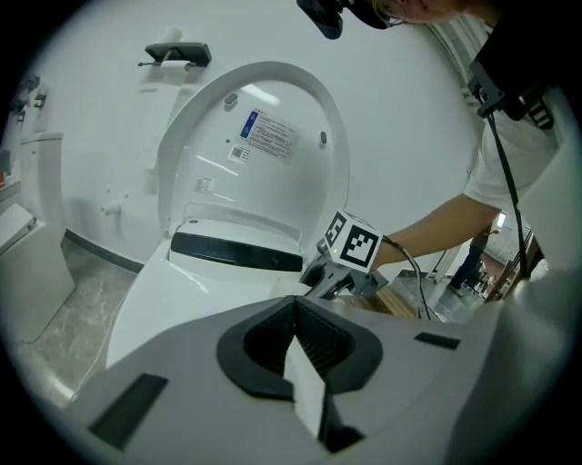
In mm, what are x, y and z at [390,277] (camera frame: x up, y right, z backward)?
(-395, 850, -994)

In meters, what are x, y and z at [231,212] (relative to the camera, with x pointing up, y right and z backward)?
(0.045, -0.146, -0.317)

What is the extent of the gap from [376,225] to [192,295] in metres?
0.837

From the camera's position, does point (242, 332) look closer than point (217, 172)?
Yes

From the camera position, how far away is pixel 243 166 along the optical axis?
298 mm

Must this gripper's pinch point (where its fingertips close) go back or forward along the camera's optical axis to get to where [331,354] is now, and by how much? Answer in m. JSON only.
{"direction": "back", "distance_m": 0.047}

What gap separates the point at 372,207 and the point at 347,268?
0.600 metres

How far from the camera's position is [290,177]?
341mm

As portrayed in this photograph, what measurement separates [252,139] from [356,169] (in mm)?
480

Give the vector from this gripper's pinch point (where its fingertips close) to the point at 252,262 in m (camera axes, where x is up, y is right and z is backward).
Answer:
(-0.012, -0.089, -0.165)

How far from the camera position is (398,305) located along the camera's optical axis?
2.581ft

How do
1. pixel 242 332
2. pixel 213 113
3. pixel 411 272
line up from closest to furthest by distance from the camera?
pixel 242 332
pixel 213 113
pixel 411 272

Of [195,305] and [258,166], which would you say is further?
[258,166]

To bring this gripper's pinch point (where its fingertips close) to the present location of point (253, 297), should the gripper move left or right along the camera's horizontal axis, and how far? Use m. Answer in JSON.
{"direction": "left", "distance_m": 0.084}

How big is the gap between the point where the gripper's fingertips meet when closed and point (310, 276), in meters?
0.169

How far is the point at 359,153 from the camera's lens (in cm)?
53.3

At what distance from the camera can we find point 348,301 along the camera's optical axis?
855 millimetres

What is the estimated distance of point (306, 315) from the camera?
0.289 ft

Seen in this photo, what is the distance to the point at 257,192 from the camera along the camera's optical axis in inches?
12.76

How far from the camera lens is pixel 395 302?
81.4 centimetres

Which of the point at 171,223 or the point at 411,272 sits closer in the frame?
the point at 171,223

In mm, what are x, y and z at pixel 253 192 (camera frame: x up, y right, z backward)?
(94, -93, -321)

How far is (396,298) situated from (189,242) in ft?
4.331

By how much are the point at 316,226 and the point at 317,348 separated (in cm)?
32.4

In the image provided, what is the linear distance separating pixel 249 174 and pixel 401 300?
4.328ft

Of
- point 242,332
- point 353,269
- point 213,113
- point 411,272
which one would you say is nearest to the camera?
point 242,332

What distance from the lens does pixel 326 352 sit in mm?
66
